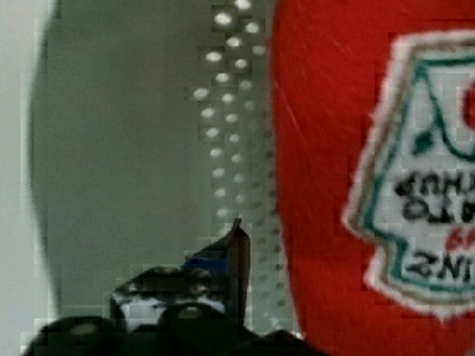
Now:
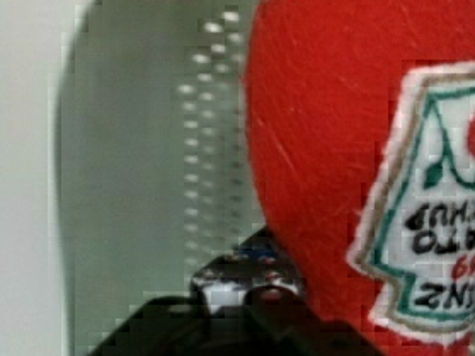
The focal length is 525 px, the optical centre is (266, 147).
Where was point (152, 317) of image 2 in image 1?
on the gripper
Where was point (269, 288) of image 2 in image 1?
on the gripper
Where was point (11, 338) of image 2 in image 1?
out of view
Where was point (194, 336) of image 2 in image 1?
on the gripper
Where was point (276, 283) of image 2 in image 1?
on the gripper
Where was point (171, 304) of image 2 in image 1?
on the gripper
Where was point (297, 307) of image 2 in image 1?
on the gripper
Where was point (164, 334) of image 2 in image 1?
on the gripper
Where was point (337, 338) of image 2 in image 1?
on the gripper
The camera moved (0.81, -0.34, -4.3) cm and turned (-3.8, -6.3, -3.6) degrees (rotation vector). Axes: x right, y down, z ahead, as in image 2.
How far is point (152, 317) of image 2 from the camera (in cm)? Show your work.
Match in image 1: it moves with the camera, so can't triangulate
Depth ~ 10.2 cm
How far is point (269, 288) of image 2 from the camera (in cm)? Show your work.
Match in image 1: it moves with the camera, so can't triangulate
Depth ~ 11.3 cm
